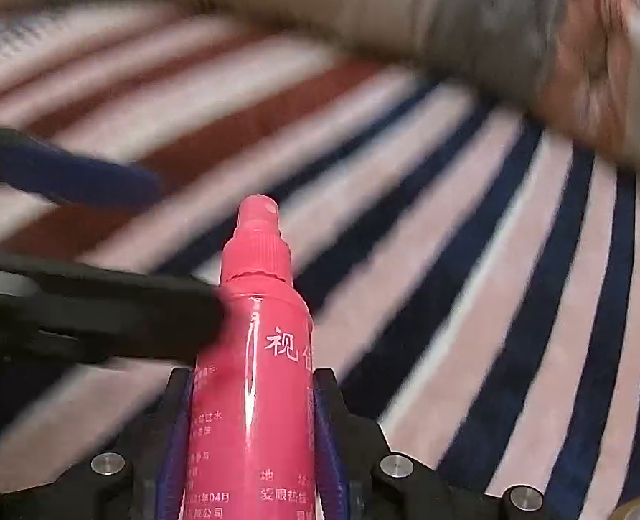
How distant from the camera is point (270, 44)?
538 mm

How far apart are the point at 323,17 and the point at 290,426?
57.9cm

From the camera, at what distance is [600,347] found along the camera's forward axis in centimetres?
27.9

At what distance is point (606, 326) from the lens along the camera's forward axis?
294 millimetres

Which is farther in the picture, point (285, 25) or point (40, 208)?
point (285, 25)

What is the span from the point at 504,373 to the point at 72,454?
0.253 m

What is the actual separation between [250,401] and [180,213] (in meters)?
0.236

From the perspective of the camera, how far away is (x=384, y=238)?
1.044ft

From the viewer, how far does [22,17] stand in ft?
1.953

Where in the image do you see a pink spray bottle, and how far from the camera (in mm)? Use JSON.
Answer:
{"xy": [255, 412], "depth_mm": 92}

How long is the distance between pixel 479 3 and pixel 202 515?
549 millimetres

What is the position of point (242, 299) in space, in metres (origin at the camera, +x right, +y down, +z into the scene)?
(-0.020, 0.010, 0.112)

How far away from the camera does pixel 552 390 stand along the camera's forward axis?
25.1 centimetres

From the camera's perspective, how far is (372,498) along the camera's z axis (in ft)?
0.241

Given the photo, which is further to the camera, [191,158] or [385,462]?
[191,158]

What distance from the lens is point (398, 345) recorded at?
0.259 metres

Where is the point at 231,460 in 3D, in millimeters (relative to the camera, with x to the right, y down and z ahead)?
(-18, 42, 85)
